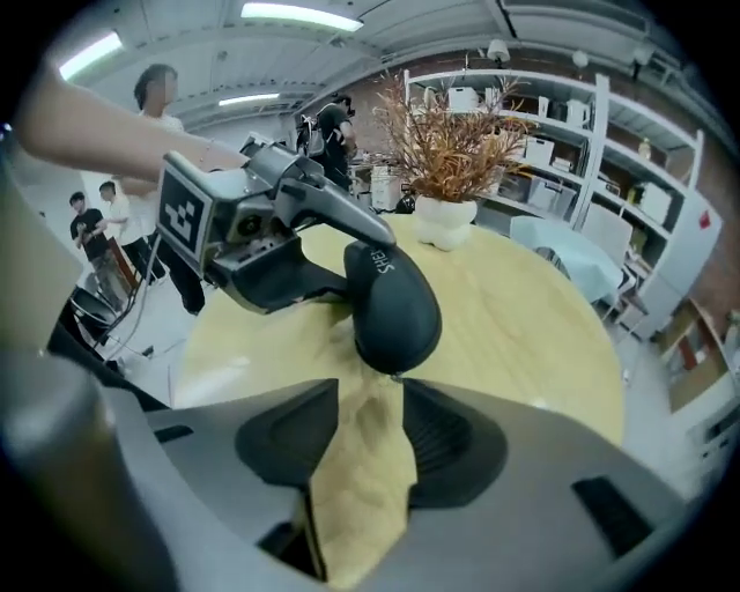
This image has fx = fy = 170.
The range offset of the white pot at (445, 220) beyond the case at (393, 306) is 5.2 inches.
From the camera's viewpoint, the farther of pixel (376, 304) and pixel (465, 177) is pixel (465, 177).
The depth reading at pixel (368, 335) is 4.2 inches.
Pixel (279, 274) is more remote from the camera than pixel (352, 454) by 2.5 inches.
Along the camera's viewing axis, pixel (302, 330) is 6.5 inches out.
